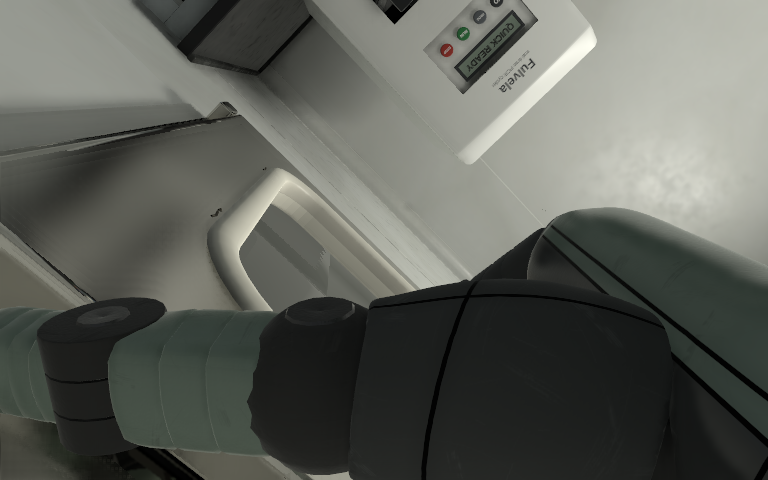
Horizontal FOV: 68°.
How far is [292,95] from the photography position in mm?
1697

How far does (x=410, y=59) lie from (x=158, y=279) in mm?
910

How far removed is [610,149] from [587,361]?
188.0cm

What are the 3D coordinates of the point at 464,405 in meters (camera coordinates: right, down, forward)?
(0.011, 0.023, 0.080)

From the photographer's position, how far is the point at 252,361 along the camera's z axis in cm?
8.9

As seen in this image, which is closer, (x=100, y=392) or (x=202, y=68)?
(x=100, y=392)

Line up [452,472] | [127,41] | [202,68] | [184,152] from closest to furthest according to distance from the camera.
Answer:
1. [452,472]
2. [184,152]
3. [127,41]
4. [202,68]

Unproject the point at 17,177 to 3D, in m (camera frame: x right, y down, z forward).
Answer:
(-0.136, -0.023, 0.212)

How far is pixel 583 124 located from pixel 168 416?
1.851 m

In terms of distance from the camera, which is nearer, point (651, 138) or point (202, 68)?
point (202, 68)

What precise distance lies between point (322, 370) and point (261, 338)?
13 mm

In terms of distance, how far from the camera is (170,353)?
0.092 metres

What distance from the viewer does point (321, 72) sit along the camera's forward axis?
5.546 feet

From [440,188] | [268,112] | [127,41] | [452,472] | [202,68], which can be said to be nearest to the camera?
[452,472]

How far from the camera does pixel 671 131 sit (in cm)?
180.2

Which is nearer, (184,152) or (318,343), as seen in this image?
(318,343)

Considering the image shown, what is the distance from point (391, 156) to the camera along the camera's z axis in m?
1.765

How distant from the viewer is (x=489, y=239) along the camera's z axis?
1.852 m

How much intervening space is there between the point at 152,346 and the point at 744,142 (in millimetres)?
2129

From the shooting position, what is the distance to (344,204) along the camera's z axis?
111.3 cm

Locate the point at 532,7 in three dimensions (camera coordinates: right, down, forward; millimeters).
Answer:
(274, -429, 1053)

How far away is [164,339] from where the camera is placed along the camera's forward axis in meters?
0.094

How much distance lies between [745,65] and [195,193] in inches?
76.59
